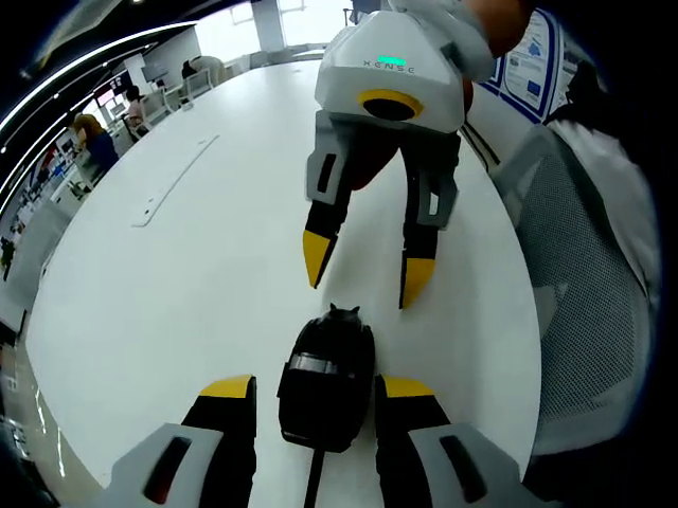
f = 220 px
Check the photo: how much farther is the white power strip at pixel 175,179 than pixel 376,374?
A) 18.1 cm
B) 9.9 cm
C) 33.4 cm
A)
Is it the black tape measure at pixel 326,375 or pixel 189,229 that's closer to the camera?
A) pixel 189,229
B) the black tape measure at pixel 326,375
B)
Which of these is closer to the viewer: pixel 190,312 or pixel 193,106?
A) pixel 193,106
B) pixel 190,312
B)
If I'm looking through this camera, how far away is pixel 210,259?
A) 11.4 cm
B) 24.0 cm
B)
